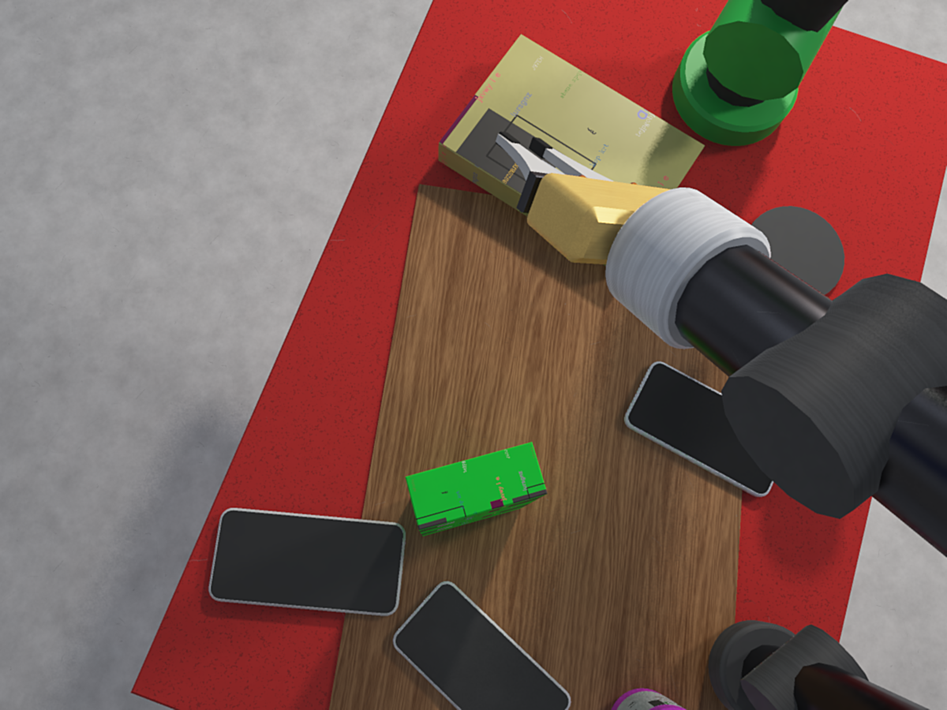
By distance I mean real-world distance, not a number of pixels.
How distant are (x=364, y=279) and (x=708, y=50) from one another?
0.371 m

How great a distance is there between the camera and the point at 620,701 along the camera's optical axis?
657 mm

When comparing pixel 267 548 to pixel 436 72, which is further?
pixel 436 72

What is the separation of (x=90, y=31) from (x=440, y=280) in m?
1.425

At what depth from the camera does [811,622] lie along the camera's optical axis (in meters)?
0.692

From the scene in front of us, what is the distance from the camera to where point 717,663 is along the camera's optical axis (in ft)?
2.143

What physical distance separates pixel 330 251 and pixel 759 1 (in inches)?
16.95

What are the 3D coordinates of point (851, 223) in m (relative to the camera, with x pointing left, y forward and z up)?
(-0.373, 0.787, 0.130)

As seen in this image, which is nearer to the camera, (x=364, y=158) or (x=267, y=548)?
(x=267, y=548)

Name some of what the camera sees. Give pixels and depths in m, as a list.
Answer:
- box [476,488]: 0.534 m

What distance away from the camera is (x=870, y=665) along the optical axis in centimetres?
149.3

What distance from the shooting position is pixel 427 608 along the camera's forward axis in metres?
0.670

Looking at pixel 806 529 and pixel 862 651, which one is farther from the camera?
pixel 862 651

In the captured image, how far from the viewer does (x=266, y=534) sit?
2.227 ft

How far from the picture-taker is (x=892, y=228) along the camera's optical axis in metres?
0.788

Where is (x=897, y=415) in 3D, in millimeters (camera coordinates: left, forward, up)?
(-137, 257, -19)

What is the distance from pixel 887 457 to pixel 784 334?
2.15 inches

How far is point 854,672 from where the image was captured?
0.559 meters
